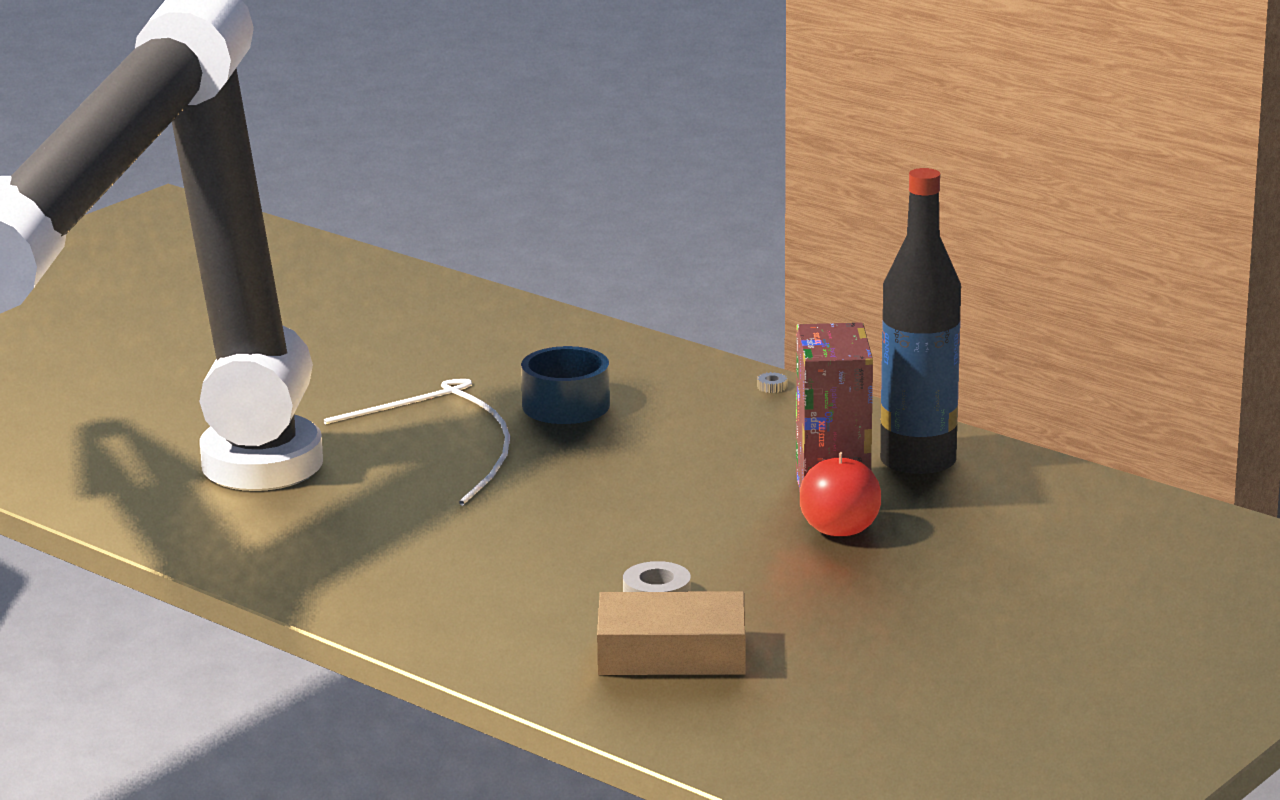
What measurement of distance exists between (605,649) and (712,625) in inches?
3.77

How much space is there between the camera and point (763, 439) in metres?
3.273

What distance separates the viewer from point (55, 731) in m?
4.580

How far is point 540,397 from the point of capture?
10.862 feet

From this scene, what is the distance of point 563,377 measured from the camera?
11.103ft

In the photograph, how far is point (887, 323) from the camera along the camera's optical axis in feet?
10.342

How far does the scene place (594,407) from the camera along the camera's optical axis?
10.891 ft

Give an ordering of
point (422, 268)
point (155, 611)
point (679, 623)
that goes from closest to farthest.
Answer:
point (679, 623), point (422, 268), point (155, 611)

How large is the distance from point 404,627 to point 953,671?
0.495m

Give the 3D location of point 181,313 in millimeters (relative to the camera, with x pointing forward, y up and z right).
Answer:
(3602, 96, -510)

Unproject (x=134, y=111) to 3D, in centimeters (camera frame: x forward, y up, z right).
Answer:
(294.2, 26.2, -46.0)

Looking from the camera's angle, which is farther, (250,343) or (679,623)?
(250,343)

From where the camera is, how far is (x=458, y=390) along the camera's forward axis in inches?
133.18

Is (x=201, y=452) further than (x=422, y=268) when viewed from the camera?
No

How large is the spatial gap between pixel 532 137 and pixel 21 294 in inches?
161.10

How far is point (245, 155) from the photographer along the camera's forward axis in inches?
121.41

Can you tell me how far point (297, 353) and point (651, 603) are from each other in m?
0.535
